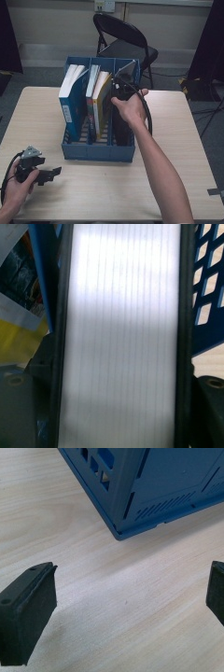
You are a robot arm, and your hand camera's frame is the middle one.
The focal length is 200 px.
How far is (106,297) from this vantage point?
6.3 centimetres

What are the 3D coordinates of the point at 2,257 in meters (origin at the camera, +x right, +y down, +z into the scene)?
(-0.059, -0.042, 0.101)

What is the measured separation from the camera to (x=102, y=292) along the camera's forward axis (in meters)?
0.063

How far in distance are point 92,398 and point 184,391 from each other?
0.028 metres

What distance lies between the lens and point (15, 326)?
0.160 meters

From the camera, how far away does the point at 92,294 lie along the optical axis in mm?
63

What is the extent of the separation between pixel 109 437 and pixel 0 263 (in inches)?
3.93

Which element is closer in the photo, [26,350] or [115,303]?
[115,303]

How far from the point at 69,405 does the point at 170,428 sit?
0.032 meters

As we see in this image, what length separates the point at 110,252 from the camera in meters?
0.064

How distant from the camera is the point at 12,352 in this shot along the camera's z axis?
181mm

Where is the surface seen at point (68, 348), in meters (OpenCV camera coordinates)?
(-0.014, 0.004, 0.062)

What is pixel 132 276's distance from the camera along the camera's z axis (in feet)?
0.211

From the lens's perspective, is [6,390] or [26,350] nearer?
[6,390]

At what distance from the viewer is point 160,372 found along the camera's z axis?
6.4 centimetres

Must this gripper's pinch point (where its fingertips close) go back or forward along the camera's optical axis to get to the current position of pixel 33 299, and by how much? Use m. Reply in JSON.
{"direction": "forward", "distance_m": 0.054}

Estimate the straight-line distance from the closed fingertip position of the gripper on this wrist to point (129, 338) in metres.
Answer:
0.051

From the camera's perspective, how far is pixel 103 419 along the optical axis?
6.2cm

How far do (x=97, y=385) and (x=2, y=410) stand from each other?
3.0 cm

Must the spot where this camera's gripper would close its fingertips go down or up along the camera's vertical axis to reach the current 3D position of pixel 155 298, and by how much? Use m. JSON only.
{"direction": "up", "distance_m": 0.018}

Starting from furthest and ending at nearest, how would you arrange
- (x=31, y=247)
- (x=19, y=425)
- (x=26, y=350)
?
(x=26, y=350) > (x=31, y=247) > (x=19, y=425)

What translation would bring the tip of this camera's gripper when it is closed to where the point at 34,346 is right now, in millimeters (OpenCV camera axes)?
(-89, 7, 129)

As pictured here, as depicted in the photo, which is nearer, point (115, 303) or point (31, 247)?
point (115, 303)

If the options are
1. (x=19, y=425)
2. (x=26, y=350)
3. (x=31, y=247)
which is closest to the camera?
(x=19, y=425)

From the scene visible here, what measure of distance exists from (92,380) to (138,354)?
16 millimetres

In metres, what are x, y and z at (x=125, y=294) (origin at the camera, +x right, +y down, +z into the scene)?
(0.004, -0.013, 0.064)

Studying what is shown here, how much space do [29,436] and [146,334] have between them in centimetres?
4.4
